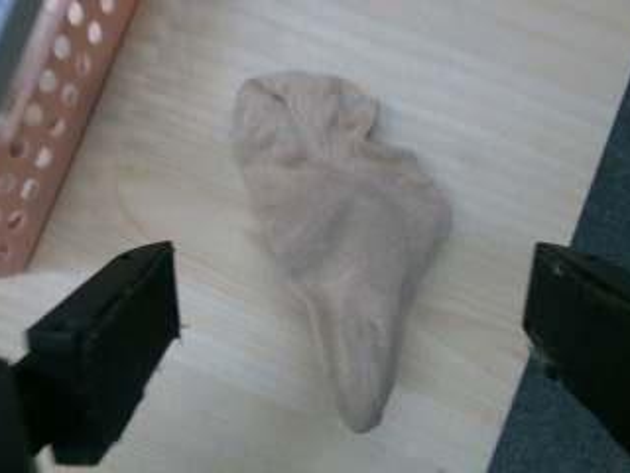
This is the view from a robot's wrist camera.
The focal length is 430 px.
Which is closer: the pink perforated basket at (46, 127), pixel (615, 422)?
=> pixel (615, 422)
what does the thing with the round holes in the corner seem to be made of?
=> pink plastic, it looks like
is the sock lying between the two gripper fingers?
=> yes, it's lying between them.
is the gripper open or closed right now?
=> it's open
